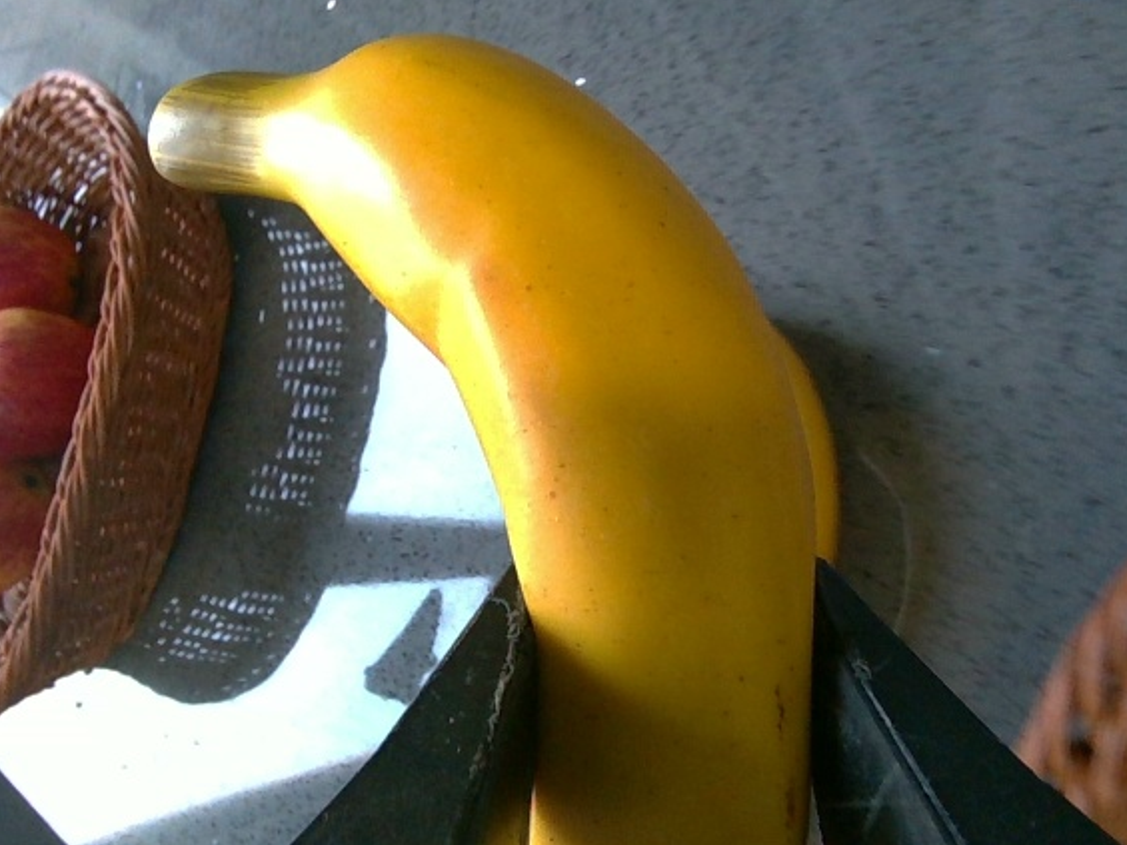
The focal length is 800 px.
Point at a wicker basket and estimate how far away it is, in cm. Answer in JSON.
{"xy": [64, 154], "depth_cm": 43.3}
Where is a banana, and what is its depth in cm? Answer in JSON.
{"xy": [650, 420], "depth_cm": 7.5}
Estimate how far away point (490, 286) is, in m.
0.080
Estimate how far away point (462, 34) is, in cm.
35.9
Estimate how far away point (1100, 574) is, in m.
0.208
